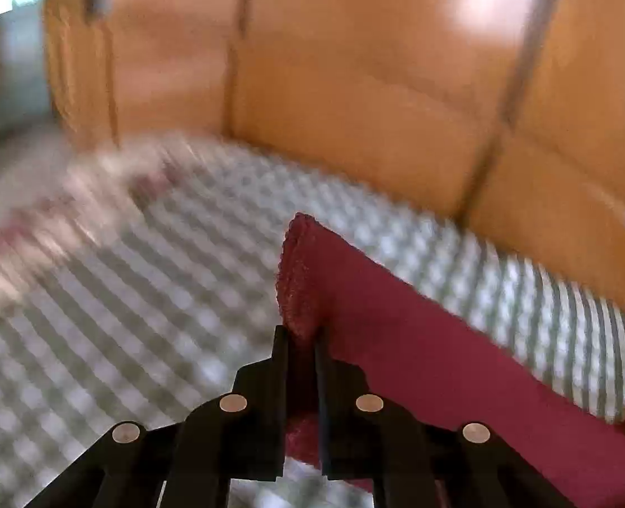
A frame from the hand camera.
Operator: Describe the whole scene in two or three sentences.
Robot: A black two-fingered gripper is pinching a piece of dark red cloth near its corner. Beneath it is a fabric with a grey-green and white checked pattern, and an orange-brown panelled surface rises behind it. A blurry patch of pink and cream fabric is visible at the left.
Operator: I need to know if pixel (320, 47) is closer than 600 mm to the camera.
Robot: yes
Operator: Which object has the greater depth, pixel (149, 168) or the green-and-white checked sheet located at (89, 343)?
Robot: pixel (149, 168)
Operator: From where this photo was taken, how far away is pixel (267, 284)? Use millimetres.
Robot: roughly 299 mm
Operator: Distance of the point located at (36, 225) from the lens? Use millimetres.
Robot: roughly 291 mm
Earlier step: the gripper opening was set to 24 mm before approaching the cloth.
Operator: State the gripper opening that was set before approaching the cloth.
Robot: The gripper opening was set to 24 mm.
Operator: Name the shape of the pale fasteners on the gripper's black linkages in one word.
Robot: Round
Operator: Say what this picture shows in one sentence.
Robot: A black gripper holds a dark red cloth over a checked fabric, with a shiny orange-brown panelled surface in the background.
